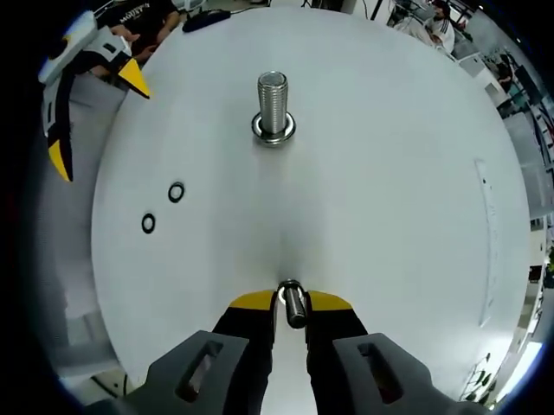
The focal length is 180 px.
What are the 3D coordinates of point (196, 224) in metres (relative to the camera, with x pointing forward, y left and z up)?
(0.142, 0.073, -0.011)

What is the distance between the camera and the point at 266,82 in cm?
9.2

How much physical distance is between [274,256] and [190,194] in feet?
0.293

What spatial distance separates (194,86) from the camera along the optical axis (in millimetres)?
168

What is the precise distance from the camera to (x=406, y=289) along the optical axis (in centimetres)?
13.6

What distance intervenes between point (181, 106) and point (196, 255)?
16.6 cm

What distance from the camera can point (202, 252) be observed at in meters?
0.138

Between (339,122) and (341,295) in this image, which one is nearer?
(341,295)

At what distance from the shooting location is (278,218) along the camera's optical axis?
14.4 cm

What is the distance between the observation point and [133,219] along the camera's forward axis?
141 mm

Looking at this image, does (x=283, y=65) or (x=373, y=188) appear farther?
(x=283, y=65)

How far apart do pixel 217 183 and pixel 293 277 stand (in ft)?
0.325

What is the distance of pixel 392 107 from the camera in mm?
169

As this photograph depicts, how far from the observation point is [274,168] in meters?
0.151

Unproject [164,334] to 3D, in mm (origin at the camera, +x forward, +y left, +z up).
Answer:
(123, 118, -122)

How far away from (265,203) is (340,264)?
0.258 feet

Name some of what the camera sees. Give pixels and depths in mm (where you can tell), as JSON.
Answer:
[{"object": "large bolt", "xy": [273, 105], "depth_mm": 106}, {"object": "small bolt", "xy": [293, 304]}]

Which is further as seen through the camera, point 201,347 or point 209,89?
point 209,89
